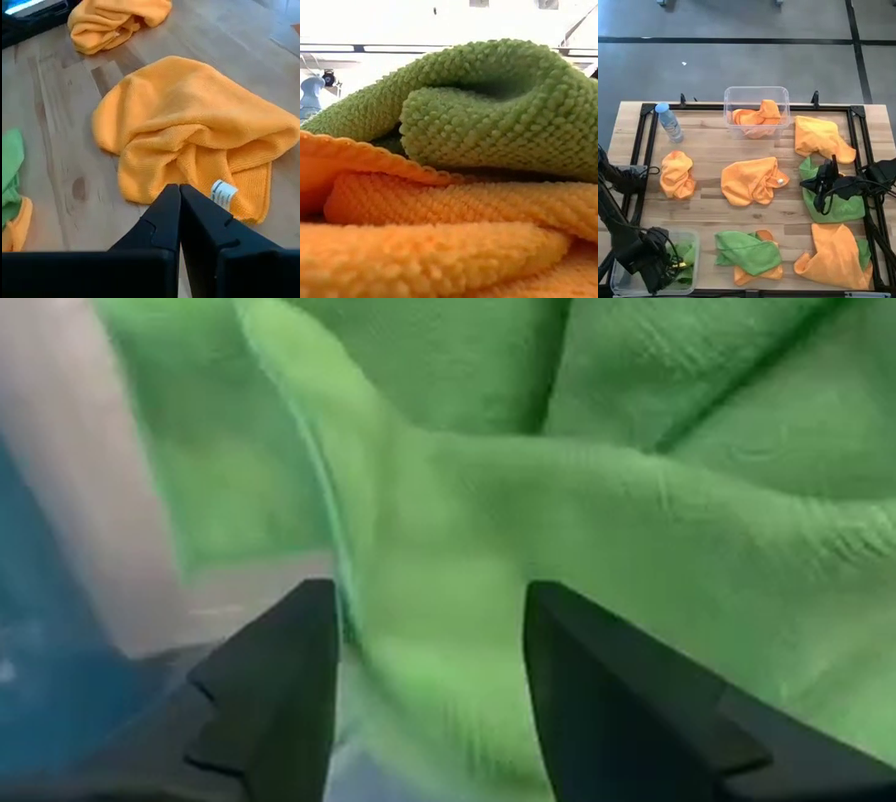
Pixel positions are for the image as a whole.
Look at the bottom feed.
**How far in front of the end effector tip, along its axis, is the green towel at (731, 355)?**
48 mm

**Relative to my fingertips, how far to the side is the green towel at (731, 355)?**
right: 56 mm

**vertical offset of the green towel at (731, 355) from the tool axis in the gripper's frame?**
up: 28 mm

